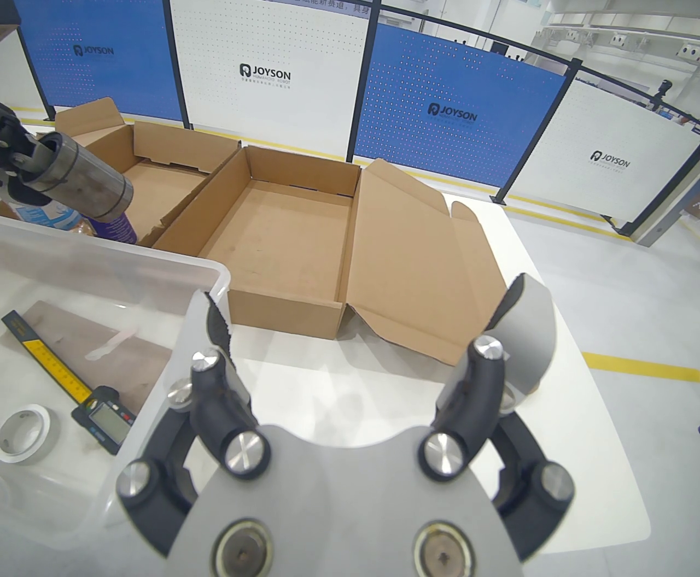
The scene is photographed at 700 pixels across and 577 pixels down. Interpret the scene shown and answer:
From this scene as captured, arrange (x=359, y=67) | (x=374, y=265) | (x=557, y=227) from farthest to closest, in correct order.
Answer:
(x=557, y=227) > (x=359, y=67) > (x=374, y=265)

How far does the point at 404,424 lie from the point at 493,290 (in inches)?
9.99

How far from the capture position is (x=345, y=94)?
2.013 metres

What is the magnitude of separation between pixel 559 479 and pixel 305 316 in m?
0.238

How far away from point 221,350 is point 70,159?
0.230 m

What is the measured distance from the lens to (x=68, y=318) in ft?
0.872

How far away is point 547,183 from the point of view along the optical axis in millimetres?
2294

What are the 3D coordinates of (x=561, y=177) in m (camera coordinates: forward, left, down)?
(2.228, -1.876, -0.893)

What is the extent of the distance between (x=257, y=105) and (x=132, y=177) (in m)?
2.149

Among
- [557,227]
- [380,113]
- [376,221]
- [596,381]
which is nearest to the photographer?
[376,221]

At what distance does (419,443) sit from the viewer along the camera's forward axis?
0.061 metres

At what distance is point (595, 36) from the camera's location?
81.22 inches

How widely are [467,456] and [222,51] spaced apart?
106.57 inches

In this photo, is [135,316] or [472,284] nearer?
[135,316]

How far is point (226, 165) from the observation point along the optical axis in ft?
1.333

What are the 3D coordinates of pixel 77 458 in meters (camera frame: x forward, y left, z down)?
(0.191, 0.225, 0.149)

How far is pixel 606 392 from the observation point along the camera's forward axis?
1.187m

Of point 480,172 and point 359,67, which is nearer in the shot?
point 359,67

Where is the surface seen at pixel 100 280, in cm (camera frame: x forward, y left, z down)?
(26.3, 26.5, 0.2)

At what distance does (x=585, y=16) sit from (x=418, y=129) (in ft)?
6.424

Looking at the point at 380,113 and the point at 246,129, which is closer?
the point at 380,113

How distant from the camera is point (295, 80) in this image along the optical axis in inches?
77.69

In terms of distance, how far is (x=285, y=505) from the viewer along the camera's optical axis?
0.051 meters
